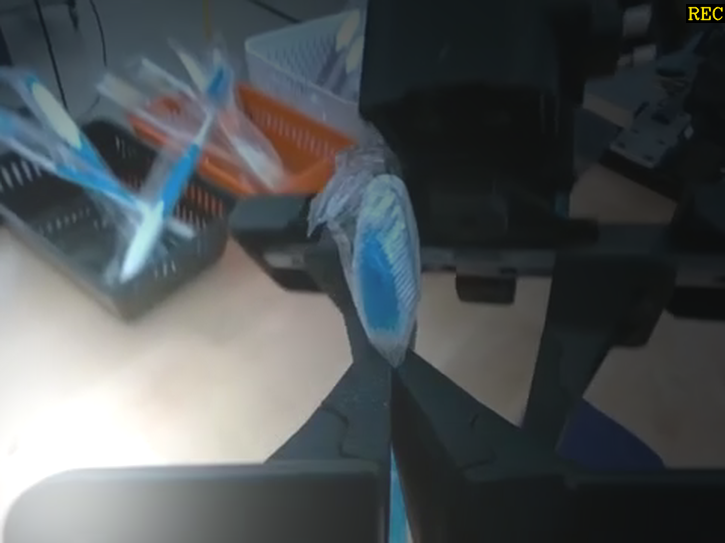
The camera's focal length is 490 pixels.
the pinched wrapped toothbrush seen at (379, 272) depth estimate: 10.0 cm
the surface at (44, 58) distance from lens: 213.7 cm
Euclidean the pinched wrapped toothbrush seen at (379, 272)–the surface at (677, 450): 30.6 cm
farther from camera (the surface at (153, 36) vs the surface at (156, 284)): the surface at (153, 36)
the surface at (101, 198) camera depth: 32.7 cm
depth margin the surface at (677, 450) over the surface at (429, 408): 23.5 cm
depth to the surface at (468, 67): 11.2 cm
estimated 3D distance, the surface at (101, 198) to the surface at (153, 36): 259.9 cm
